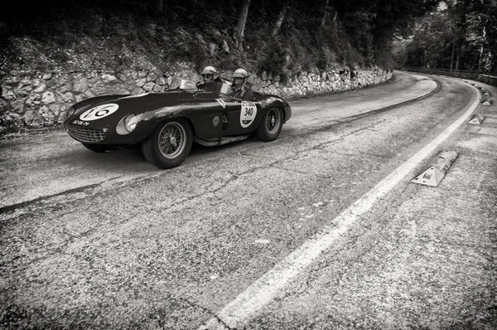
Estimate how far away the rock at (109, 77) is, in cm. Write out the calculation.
Endpoints: (101, 77), (116, 77)
True span ≈ 36.5 cm
Span in the image = 116 − 101 = 15 px
Focal length ≈ 330 px
Depth = focal length × true span ÷ span in the image = 330 × 36.5 ÷ 15 = 803.0 cm
